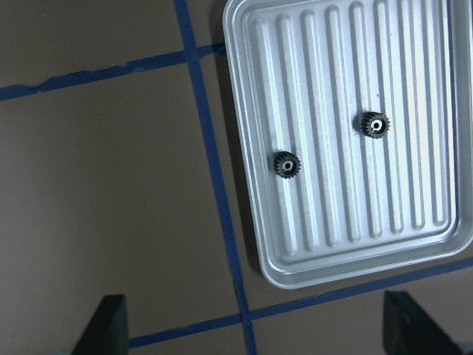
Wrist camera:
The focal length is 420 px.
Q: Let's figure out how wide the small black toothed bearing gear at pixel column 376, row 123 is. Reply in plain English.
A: The physical width of the small black toothed bearing gear at pixel column 376, row 123 comes out to 0.024 m.
